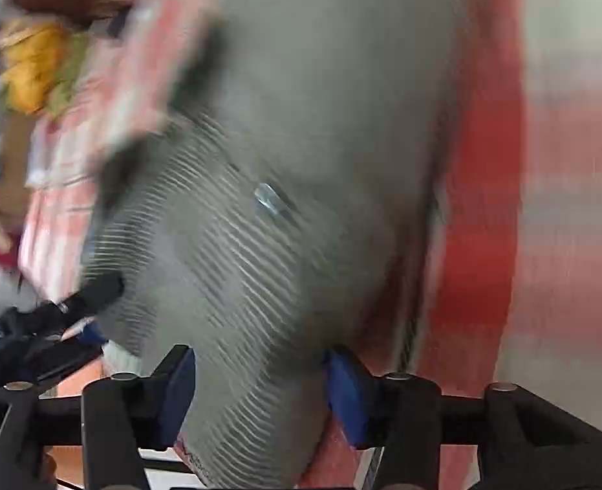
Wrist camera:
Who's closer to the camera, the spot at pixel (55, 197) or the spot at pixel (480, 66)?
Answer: spot at pixel (480, 66)
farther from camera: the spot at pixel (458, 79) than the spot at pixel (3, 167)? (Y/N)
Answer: N
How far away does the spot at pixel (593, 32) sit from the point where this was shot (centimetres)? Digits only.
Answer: 14
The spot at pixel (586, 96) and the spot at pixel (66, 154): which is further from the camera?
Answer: spot at pixel (66, 154)
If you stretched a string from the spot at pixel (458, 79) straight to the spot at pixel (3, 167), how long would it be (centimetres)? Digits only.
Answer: 146
